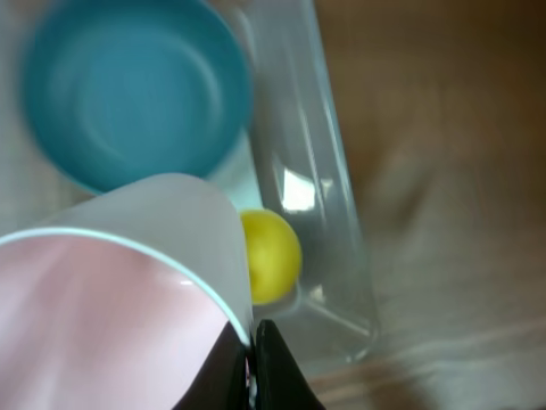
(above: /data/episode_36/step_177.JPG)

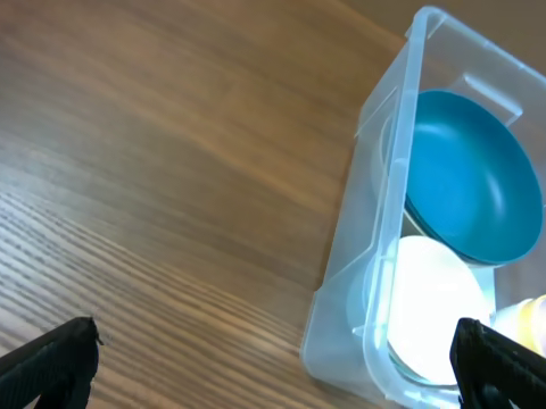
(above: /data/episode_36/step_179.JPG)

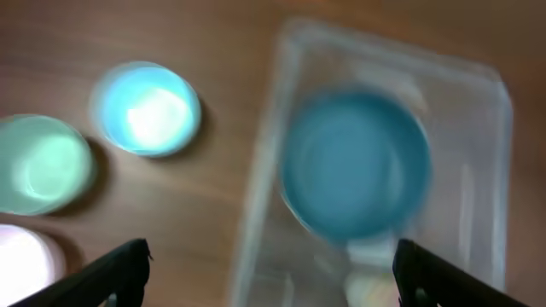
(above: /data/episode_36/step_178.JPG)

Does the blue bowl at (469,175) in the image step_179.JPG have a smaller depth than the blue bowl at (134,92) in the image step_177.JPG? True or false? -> False
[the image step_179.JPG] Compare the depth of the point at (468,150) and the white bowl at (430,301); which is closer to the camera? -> The white bowl at (430,301)
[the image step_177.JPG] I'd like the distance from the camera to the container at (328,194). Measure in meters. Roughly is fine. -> 0.44 m
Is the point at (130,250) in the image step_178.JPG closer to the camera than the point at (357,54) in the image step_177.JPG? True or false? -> True
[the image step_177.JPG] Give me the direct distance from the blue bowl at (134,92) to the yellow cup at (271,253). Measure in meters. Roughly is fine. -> 0.22 m
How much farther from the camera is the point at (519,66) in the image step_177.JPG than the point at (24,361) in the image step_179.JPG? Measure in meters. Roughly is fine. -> 0.47 m
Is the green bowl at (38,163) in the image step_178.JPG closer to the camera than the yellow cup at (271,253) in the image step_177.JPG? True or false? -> False
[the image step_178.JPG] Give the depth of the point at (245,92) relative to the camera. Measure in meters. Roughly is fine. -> 0.43 m
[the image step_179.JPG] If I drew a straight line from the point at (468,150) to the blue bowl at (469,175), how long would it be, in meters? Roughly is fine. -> 0.03 m
